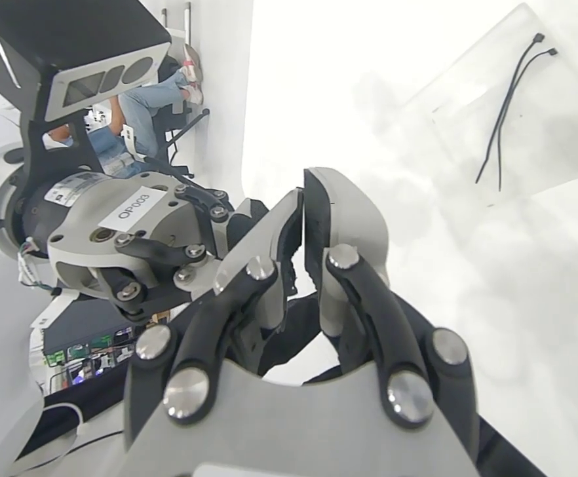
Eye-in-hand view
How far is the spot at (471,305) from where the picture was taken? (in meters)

approximately 0.234 meters

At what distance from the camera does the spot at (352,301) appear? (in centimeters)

approximately 8.3 centimeters

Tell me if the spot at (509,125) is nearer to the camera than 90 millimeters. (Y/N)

N

